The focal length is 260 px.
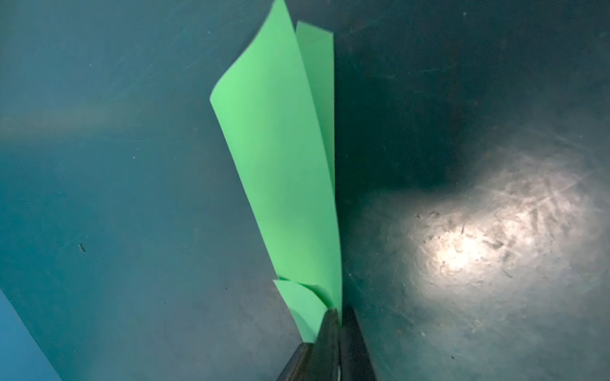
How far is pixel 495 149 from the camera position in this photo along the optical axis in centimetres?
10.2

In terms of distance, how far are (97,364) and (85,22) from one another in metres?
0.43

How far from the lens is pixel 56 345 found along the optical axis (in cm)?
48.6

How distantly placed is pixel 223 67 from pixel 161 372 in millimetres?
333

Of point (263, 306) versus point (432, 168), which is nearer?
point (432, 168)

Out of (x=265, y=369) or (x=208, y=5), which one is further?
(x=265, y=369)

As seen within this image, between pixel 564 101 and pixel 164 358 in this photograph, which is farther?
pixel 164 358

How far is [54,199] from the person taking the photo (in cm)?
31.6

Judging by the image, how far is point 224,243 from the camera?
20.4 centimetres

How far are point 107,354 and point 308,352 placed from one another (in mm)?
416

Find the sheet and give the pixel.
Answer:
(283, 159)

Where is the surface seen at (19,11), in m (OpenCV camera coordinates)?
(-0.234, -0.139, 0.234)

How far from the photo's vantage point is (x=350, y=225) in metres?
0.15

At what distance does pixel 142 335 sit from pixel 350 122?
0.33 m

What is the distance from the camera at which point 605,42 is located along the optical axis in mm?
77

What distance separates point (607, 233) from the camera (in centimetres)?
9.3

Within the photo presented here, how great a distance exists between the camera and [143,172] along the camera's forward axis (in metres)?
0.22

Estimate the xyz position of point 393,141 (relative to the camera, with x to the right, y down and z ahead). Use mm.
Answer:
(43, -22, 121)
